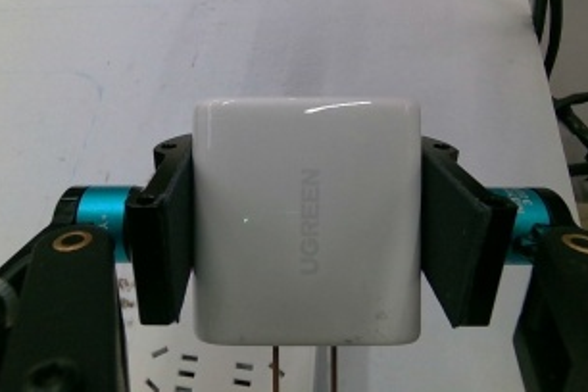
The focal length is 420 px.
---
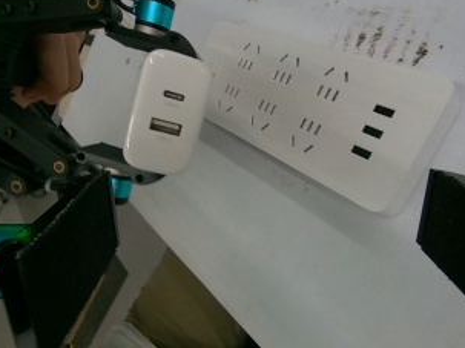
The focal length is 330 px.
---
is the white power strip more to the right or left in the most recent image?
right
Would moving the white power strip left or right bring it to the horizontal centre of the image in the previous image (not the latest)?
right
